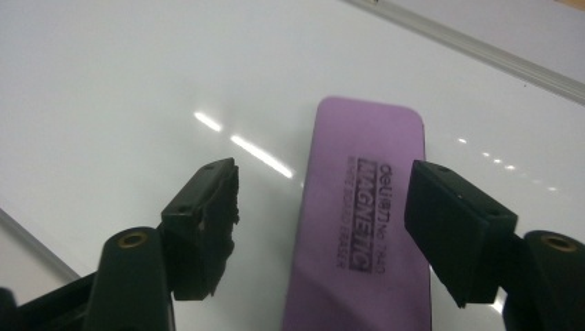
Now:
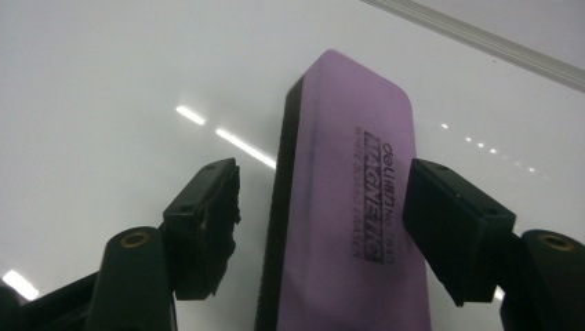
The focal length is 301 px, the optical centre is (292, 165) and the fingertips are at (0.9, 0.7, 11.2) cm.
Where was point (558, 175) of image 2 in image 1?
[580, 196]
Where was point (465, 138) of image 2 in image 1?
[484, 153]
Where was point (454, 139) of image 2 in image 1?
[472, 154]
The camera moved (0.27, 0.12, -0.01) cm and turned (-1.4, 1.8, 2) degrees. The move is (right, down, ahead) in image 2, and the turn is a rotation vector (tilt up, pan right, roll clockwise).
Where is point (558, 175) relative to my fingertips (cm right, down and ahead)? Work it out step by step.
In image 1: (580, 196)
Lens distortion: small
Without the rotation = (580, 196) rotated by (1.4, -1.8, -2) degrees = (563, 178)
Shift in x = 563 - 558 = 5 px, too small to triangulate
Depth by eye ≈ 15.2 cm
Right of the camera ≈ 13.6 cm
Down from the camera ≈ 0.5 cm
From the fingertips = (right, down, depth) - fingertips = (13.6, 0.5, 15.2) - (0.9, 0.7, 11.2) = (12.7, -0.2, 4.0) cm
Between the fingers? no
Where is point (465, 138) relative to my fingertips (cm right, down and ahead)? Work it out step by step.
In image 1: (484, 153)
Lens distortion: small
Without the rotation = (484, 153) rotated by (1.4, -1.8, -2) degrees = (471, 140)
Shift in x = 471 - 465 = 6 px, too small to triangulate
Depth by eye ≈ 15.8 cm
Right of the camera = (x - centre x) · depth / focal length = (465 - 292) · 15.8 / 301 = 9.1 cm
Down from the camera = (y - centre y) · depth / focal length = (138 - 165) · 15.8 / 301 = -1.4 cm
From the fingertips = (right, down, depth) - fingertips = (9.1, -1.4, 15.8) - (0.9, 0.7, 11.2) = (8.2, -2.1, 4.6) cm
Between the fingers? no
